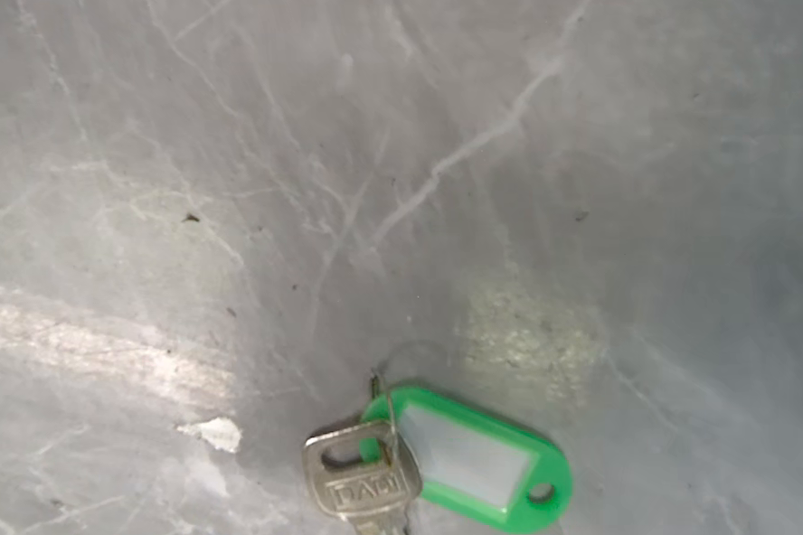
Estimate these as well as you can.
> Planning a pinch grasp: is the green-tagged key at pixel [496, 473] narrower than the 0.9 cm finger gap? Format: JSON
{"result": false}
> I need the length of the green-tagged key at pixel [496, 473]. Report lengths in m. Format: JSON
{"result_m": 0.049}
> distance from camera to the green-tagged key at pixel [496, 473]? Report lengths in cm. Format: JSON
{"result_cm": 13.4}
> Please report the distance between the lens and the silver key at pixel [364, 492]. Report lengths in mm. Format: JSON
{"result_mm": 134}
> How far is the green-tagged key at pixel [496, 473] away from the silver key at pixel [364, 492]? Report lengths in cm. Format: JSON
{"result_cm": 2.9}
